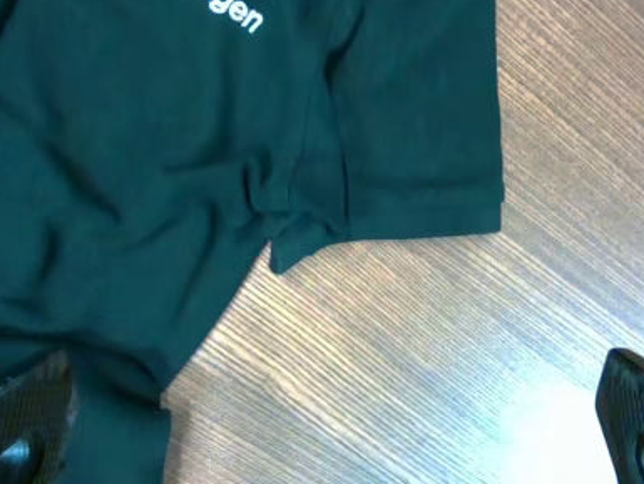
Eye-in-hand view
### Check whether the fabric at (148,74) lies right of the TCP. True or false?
False

